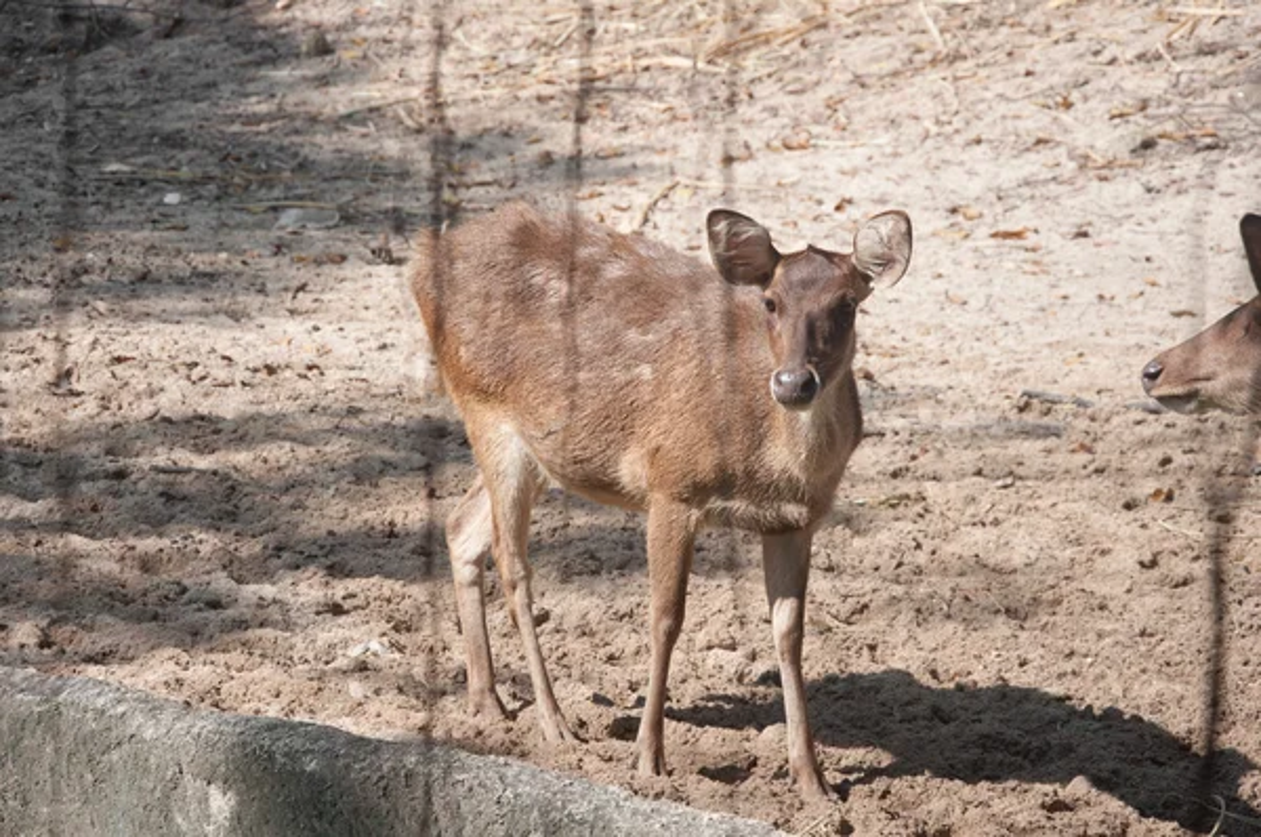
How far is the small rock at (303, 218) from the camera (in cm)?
2012.5
